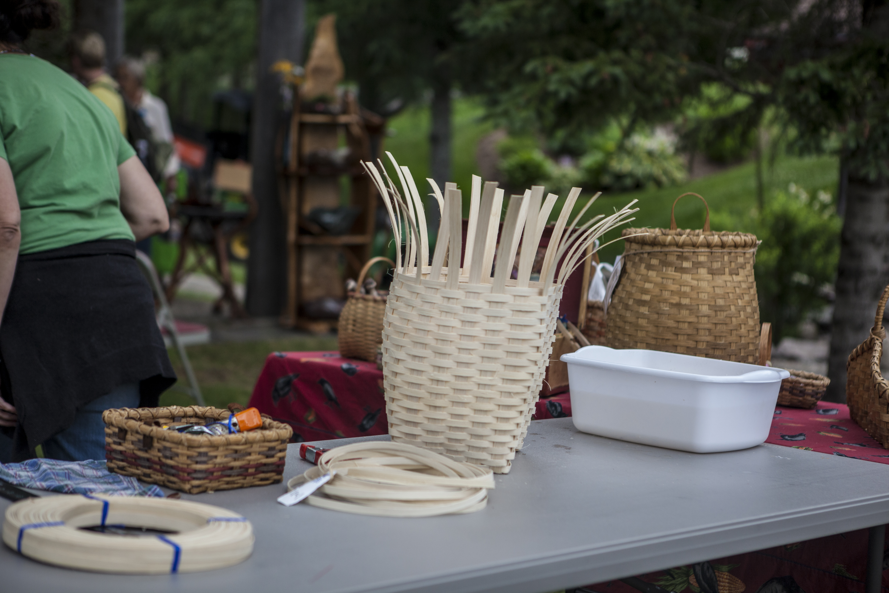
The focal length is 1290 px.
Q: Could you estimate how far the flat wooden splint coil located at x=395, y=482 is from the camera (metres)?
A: 1.72m
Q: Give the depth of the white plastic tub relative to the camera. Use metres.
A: 2.05m
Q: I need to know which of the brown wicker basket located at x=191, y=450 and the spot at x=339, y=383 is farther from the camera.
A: The spot at x=339, y=383
